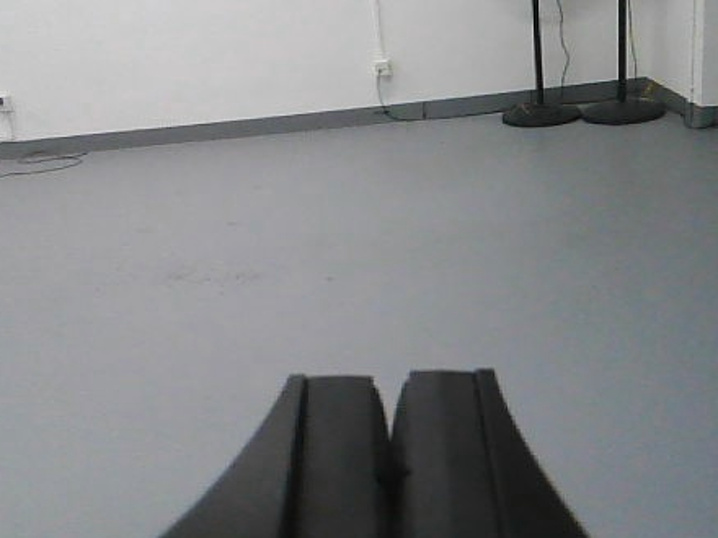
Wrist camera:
pixel (658, 202) observed depth - 8.9 ft
pixel (632, 189) observed depth - 9.4 ft
pixel (505, 449) observed depth - 0.4 ft
